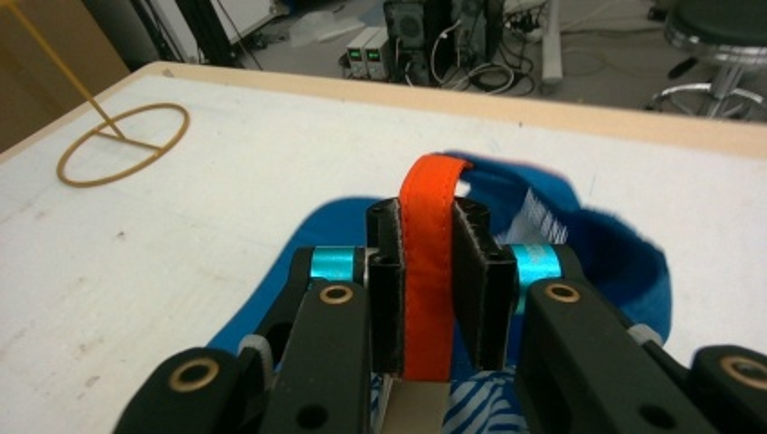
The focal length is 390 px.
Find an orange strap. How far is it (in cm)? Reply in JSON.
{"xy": [427, 192], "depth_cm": 10.0}
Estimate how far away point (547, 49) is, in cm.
155.6
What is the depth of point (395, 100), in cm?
46.4
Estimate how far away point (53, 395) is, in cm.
25.8
